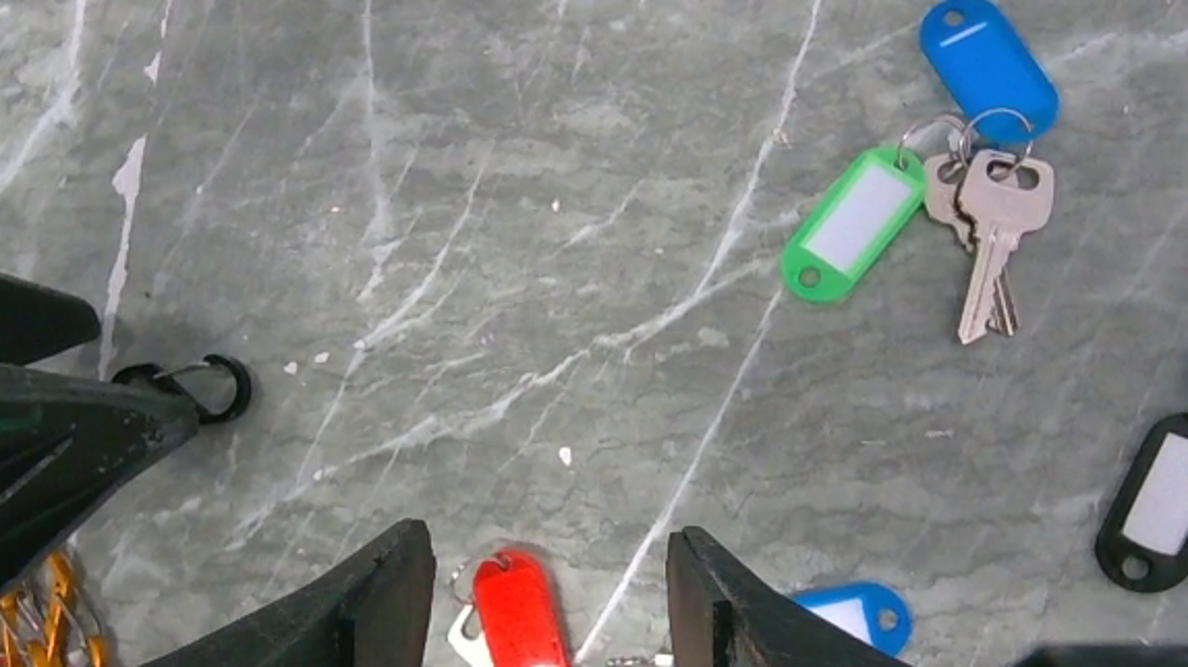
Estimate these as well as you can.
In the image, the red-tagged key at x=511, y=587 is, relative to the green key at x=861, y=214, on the left.
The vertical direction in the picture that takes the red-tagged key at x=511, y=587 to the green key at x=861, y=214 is up.
